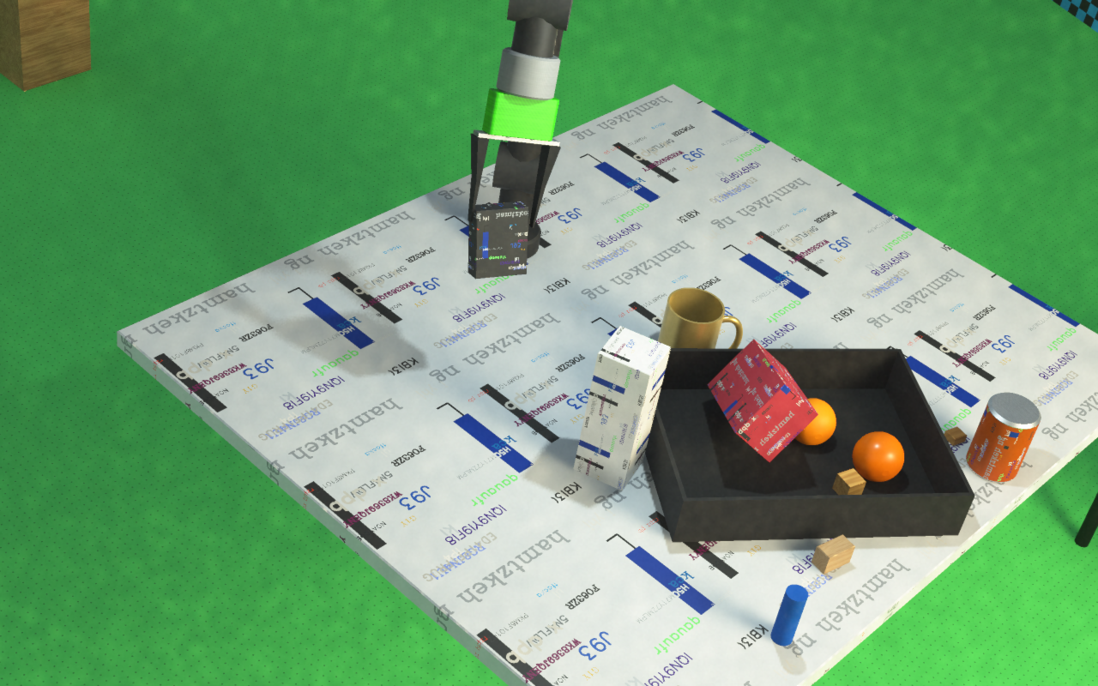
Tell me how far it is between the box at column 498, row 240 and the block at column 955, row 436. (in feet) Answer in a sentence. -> It's about 2.4 feet.
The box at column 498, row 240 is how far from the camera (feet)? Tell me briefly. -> 7.1 feet or so.
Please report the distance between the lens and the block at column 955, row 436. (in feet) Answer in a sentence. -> It's roughly 7.8 feet from the lens.
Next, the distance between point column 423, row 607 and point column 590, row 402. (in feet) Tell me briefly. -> Roughly 1.1 feet in a straight line.
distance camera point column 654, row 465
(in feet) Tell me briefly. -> Estimated at 7.3 feet.
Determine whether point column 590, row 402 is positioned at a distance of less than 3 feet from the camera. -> no
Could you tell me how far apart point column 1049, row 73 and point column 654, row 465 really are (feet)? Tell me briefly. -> roughly 9.9 feet
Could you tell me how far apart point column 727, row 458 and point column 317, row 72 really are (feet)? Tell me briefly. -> Around 7.4 feet.
